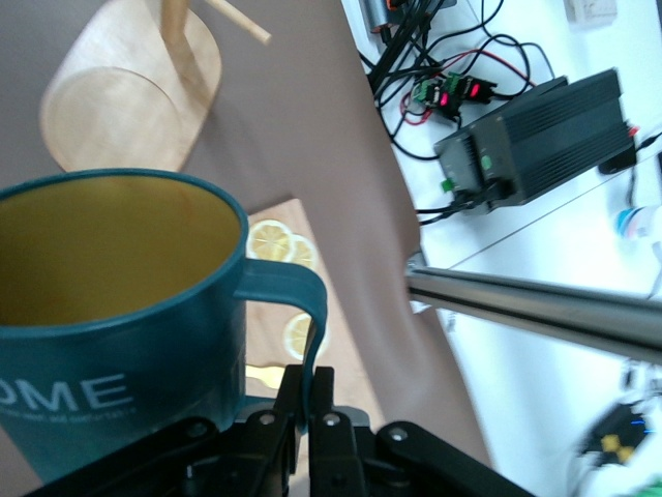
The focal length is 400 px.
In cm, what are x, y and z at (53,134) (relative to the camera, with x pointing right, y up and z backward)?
(-27.4, 11.6, -38.8)

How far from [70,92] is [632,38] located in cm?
95.1

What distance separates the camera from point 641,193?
80.3 cm

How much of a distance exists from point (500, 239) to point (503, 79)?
0.259 m

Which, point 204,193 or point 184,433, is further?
point 204,193

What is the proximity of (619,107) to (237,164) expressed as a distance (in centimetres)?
54.6

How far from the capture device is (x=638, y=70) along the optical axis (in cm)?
78.2

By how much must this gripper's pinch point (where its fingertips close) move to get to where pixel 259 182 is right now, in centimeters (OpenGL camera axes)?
(-8.0, 14.7, -31.8)

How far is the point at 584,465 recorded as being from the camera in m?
0.768

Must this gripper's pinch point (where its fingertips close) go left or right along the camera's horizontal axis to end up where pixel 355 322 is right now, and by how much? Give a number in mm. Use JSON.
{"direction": "right", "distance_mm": 38}

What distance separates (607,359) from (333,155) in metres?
0.690

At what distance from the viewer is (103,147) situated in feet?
1.330

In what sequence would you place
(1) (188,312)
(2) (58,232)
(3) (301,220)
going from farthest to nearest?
(3) (301,220), (2) (58,232), (1) (188,312)

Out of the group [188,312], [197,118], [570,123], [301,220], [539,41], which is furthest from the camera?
[539,41]

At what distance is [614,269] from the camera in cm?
78.1

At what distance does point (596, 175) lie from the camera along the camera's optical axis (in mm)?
745

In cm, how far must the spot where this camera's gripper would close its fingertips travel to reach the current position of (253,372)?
32.8

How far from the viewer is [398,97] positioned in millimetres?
560

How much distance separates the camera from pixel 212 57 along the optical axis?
0.443 meters

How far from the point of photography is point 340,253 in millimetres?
524

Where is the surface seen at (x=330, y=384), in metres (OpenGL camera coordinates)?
(-0.001, -0.048, -0.146)

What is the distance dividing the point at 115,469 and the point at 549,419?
2.652ft

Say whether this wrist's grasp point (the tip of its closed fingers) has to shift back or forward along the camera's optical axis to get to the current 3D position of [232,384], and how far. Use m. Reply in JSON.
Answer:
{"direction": "back", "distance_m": 0.029}

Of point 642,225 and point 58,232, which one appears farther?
point 642,225

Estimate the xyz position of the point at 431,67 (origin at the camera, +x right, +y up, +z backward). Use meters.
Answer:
(0.136, 0.258, -0.557)

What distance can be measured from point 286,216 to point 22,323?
35.3 cm

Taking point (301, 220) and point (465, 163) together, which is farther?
point (465, 163)
